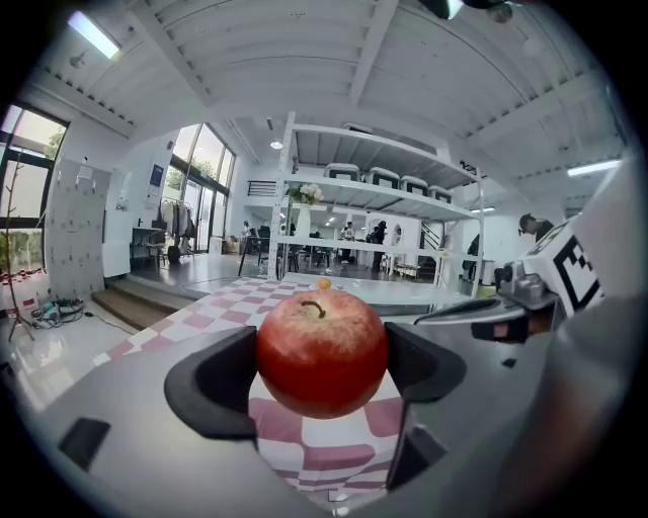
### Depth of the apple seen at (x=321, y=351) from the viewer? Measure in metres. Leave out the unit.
0.063

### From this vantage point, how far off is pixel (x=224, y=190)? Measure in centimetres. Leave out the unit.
493.5

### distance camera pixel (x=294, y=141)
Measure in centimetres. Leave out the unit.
111.6

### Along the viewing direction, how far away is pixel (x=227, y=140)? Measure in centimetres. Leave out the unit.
432.3

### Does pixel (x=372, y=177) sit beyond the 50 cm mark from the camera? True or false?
true

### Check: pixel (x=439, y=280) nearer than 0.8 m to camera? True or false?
false

